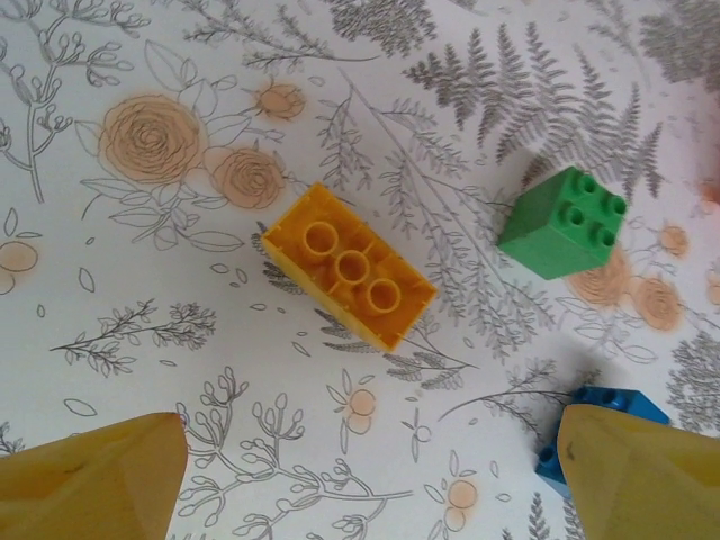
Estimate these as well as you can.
Operator: With x increasing to the right across the image, is the x-coordinate of the yellow-orange brick at (x=351, y=267) less than that of the green block at (x=564, y=222)?
Robot: Yes.
Operator: If this photo is mirrored horizontally, which side of the yellow-orange brick at (x=351, y=267) will the blue block at (x=637, y=406) be on, right or left?
Robot: Left.
Operator: Would turning the camera left swing it away from or toward the green block at (x=564, y=222)?
Robot: Away from.
